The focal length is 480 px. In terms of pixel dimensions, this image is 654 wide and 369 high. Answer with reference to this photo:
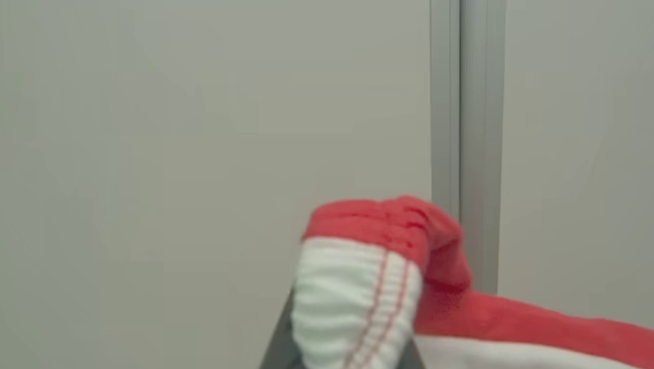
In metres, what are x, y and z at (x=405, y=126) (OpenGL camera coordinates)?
(0.065, 0.048, -0.402)

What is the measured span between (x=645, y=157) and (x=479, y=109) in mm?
189

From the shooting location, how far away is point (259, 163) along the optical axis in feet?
1.234

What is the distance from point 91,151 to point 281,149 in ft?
0.438

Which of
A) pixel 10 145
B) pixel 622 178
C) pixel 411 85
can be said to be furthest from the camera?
pixel 622 178

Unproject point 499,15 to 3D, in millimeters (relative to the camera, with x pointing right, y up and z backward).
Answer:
(151, 147, -423)

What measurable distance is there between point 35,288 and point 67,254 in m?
0.033

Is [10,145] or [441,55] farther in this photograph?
[441,55]

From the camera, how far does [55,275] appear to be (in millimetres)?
349

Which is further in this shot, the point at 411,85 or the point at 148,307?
the point at 411,85

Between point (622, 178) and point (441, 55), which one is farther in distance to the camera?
point (622, 178)

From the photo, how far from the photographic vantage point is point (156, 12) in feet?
1.160

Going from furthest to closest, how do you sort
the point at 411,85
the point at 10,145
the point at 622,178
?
the point at 622,178 > the point at 411,85 > the point at 10,145

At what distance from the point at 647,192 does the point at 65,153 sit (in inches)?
20.36

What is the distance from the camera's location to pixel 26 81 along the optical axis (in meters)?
0.337

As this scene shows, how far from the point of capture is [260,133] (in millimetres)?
375

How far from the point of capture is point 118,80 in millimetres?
350

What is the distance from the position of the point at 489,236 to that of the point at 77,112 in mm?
346

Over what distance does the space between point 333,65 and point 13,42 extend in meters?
0.219

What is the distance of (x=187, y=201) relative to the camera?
36.6 centimetres

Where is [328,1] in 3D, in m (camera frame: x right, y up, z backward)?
(0.002, 0.140, -0.381)

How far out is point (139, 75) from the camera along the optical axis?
35.3cm

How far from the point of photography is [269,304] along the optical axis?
0.386 m
